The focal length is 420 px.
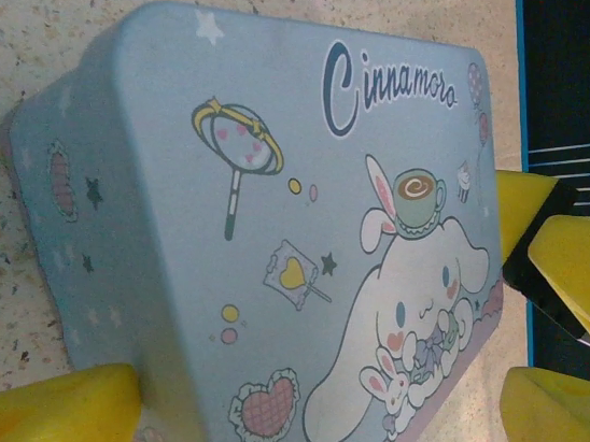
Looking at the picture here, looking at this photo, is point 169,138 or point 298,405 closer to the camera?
point 169,138

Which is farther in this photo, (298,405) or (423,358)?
(423,358)

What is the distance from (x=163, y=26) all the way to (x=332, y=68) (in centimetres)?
4.5

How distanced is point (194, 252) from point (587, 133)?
1.974 ft

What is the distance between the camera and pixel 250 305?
0.08 meters

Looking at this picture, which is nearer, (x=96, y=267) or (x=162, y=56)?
(x=162, y=56)

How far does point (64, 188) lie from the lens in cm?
9.3

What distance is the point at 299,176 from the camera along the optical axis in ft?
0.31

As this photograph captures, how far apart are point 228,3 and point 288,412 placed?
160 millimetres

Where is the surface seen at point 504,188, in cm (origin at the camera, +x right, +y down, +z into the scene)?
(11.1, -1.7, 21.8)

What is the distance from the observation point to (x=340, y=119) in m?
0.10

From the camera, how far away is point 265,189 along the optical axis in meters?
0.09

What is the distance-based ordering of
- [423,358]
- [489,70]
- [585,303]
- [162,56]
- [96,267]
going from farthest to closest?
[489,70] → [423,358] → [585,303] → [96,267] → [162,56]

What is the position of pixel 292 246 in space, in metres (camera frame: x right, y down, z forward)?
(-0.001, 0.006, 0.092)

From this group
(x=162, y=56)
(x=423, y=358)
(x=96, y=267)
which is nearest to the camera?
(x=162, y=56)

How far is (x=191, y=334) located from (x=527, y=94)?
626mm

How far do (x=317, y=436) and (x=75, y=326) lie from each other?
0.07 m

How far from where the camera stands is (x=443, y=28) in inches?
13.29

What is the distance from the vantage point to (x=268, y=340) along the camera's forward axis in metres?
0.09

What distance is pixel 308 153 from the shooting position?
0.315 feet

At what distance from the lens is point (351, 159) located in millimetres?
108

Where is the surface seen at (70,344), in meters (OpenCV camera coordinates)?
(-0.065, 0.036, 0.123)

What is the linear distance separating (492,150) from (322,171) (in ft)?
0.41
